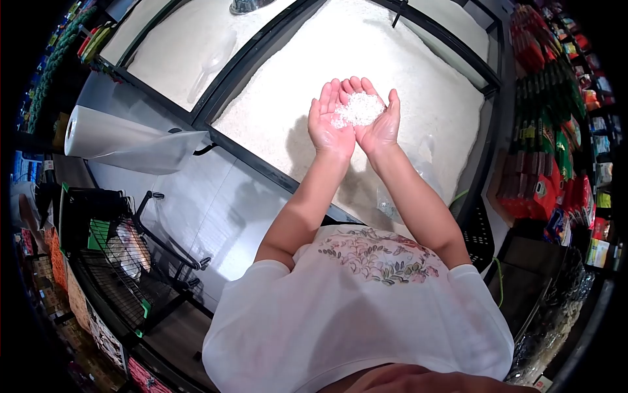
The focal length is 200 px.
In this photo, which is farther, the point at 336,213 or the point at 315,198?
the point at 336,213

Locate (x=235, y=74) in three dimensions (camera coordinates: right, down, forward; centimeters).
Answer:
(-23.3, -31.9, 44.8)

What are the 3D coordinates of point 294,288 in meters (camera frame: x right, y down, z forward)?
(-0.028, 0.103, 0.197)

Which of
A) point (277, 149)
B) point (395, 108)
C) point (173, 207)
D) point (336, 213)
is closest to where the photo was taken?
point (395, 108)

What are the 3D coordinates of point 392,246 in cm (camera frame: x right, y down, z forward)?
(9.8, 7.5, 25.7)

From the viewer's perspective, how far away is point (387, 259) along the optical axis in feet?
0.79

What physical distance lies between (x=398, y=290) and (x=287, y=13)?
2.439 feet

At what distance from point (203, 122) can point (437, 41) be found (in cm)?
92.1

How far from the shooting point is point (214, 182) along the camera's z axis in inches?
49.54

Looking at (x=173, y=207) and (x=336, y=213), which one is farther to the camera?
(x=173, y=207)

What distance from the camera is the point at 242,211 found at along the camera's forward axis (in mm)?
1255

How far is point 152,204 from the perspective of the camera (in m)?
1.21

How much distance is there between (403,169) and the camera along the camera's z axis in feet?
0.98

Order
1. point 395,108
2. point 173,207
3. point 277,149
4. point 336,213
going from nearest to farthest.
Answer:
point 395,108
point 336,213
point 277,149
point 173,207

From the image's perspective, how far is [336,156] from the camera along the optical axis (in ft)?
0.99

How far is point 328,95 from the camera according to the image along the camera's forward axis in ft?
1.00

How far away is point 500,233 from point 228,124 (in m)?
2.20

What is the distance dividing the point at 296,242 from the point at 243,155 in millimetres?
254

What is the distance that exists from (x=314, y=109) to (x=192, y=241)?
4.652 feet

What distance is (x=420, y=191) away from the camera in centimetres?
28.8

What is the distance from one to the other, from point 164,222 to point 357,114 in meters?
1.62

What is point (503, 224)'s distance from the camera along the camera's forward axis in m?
1.28
